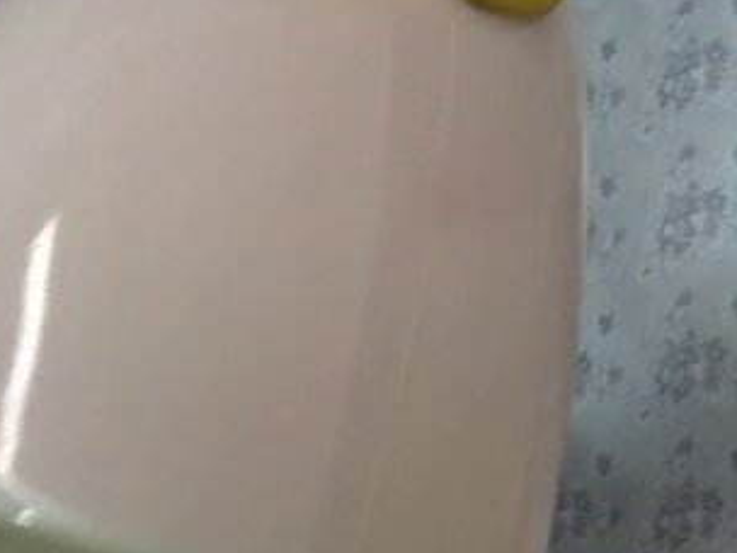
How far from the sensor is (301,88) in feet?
0.280

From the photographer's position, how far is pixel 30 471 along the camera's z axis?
6.4 centimetres

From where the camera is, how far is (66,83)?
3.26 inches

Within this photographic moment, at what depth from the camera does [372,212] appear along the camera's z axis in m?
0.084

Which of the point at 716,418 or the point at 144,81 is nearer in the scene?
the point at 144,81

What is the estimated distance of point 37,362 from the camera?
0.068 m

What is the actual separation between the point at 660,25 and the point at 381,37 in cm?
53.8

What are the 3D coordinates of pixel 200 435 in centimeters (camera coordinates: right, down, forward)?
(-1.2, 1.2, 6.8)

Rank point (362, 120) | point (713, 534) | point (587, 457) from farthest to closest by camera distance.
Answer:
point (587, 457), point (713, 534), point (362, 120)

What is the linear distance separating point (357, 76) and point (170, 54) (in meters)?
0.017

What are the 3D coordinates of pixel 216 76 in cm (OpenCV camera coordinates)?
(-1.3, -1.7, 8.4)

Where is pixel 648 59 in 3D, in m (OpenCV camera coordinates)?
(0.173, -0.133, 0.585)

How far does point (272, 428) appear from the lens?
7.1 cm

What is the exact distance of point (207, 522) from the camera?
66 millimetres

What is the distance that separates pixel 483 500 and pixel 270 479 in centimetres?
2.2

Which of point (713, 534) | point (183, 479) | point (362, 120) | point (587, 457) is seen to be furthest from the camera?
point (587, 457)

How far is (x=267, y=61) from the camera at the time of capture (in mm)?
86

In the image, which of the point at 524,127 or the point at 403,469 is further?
the point at 524,127

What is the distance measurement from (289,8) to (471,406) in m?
0.040

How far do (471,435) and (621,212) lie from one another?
53.0 centimetres

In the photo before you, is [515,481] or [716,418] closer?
[515,481]

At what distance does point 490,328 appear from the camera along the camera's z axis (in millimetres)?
90
